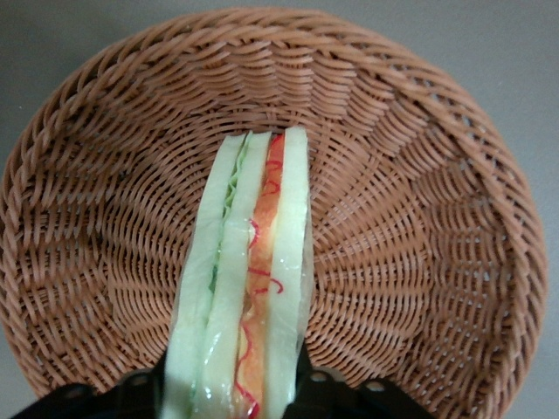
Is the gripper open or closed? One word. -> Open
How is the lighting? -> The lighting is a bit dim but everything is still visible.
Estimate the camera's range to pixel (29, 119). Answer in meters. -> 0.221 meters.
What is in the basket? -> A wrapped sandwich
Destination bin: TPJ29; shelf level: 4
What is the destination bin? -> The destination bin is TPJ29.
If I drew a straight line from the basket located at (419, 218) to pixel (107, 109), how long would it be (meters)? -> 0.186 meters.
Give me the depth of the basket located at (419, 218). Answer in meters. -> 0.207 meters.
